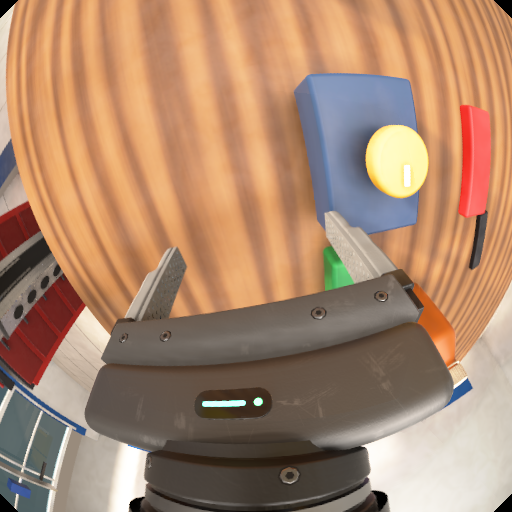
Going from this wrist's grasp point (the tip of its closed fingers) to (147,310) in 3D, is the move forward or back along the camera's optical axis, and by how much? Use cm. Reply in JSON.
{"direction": "back", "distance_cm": 5.3}

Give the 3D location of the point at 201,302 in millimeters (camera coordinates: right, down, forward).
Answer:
(-73, 62, 269)

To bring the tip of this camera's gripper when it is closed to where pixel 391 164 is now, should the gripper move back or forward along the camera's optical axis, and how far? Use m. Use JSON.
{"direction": "back", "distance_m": 0.054}

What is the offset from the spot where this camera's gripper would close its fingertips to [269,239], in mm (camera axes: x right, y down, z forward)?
(18, -6, 72)

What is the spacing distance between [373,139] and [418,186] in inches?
1.74

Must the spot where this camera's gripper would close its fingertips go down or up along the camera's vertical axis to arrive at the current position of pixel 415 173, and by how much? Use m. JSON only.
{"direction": "up", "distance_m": 0.041}

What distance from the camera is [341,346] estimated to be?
0.156 feet

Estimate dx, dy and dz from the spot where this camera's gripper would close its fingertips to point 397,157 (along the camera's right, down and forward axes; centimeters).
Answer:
(8.8, -4.7, -5.7)

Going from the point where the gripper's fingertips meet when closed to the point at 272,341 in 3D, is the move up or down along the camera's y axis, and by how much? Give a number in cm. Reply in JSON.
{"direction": "down", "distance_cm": 3.5}

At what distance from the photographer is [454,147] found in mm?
159

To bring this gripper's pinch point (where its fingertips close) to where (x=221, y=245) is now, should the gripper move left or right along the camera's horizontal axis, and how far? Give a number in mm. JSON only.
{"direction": "left", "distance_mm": 34}

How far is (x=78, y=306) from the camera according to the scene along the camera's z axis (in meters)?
0.974

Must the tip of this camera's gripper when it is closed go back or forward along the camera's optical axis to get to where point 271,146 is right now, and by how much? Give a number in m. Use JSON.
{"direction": "forward", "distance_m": 0.023}

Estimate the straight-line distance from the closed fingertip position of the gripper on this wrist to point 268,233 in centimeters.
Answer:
7.2

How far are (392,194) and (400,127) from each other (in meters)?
0.043

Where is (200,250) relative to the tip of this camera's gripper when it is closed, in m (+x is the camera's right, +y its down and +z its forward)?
(-0.058, 0.005, 0.077)

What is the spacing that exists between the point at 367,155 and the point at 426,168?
45 millimetres

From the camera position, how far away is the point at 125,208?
20.0 centimetres

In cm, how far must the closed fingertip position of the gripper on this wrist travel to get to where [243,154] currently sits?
8.7

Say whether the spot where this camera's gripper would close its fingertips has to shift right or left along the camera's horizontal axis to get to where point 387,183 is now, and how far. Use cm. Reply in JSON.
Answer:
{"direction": "right", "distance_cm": 8.3}
